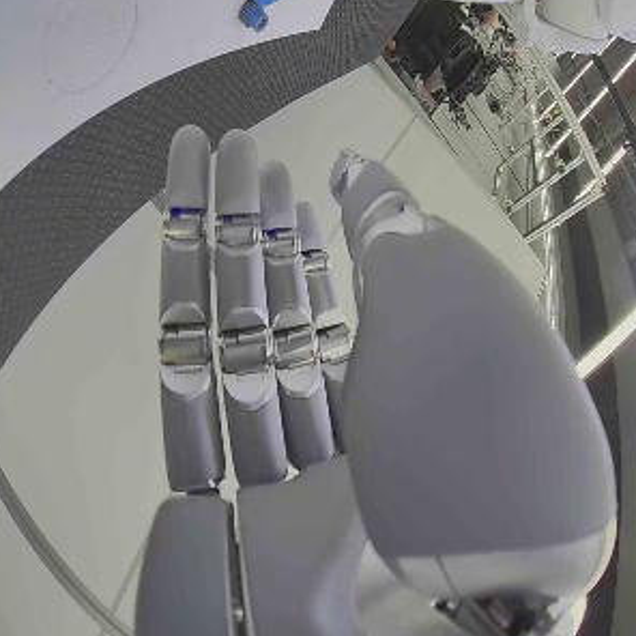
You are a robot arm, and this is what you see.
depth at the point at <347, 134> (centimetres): 107.3
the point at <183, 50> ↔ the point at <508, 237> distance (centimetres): 161.9
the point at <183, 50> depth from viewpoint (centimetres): 16.7
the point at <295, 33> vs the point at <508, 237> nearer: point at <295, 33>
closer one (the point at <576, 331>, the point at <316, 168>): point at <316, 168>
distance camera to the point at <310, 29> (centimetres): 27.5
